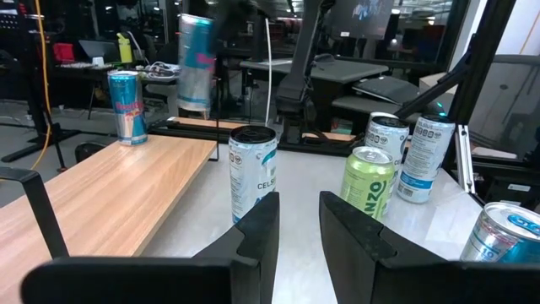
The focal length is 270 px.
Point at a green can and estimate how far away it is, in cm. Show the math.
Pixel: (369, 169)
Endpoints: (344, 175), (390, 187)
Size in the image = sqrt((390 - 344)^2 + (187 - 175)^2) = 48 px
Real size: about 6.1 cm
Depth = focal length * real size / size in the image = 270 * 6.1 / 48 = 34.3 cm
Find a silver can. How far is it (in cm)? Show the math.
Pixel: (434, 130)
Endpoints: (412, 202), (438, 116)
Size in the image = sqrt((438 - 412)^2 + (202 - 116)^2) = 90 px
Real size: about 15.7 cm
Depth = focal length * real size / size in the image = 270 * 15.7 / 90 = 47.1 cm
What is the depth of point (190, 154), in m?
0.508
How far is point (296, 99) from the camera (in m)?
0.615
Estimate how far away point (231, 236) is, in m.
0.068
